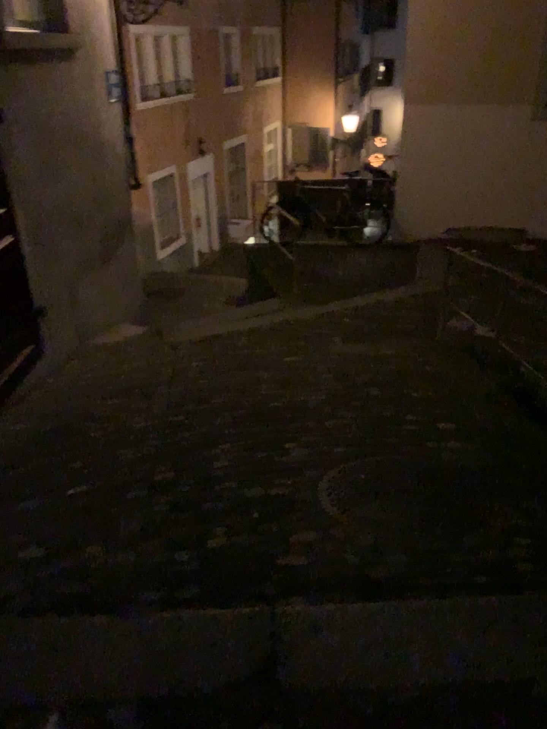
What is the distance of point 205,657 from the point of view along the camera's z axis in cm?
167

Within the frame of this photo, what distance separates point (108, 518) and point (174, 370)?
212cm

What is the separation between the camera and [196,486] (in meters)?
2.77

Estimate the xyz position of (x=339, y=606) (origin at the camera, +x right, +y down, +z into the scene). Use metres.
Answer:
(0.20, 0.76, 1.85)

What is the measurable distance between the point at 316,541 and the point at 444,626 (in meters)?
0.64

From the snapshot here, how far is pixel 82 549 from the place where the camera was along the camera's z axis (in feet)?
7.50

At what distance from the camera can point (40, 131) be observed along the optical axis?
4.45 m

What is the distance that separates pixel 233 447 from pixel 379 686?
1727 millimetres

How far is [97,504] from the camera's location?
2.64 m

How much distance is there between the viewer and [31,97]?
426 centimetres

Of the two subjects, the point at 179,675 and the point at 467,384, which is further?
the point at 467,384

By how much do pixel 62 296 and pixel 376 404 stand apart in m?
2.65

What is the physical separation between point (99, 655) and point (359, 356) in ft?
10.8

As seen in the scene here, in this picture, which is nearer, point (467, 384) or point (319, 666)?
point (319, 666)

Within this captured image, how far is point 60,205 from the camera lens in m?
4.80

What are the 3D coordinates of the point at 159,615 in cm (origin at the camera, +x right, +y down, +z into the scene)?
(-34, 78, 184)

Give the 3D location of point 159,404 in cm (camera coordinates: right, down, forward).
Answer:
(-71, 30, 386)

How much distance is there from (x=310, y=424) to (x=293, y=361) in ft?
4.12

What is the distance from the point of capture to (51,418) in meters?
3.62

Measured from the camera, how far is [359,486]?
2.70 meters
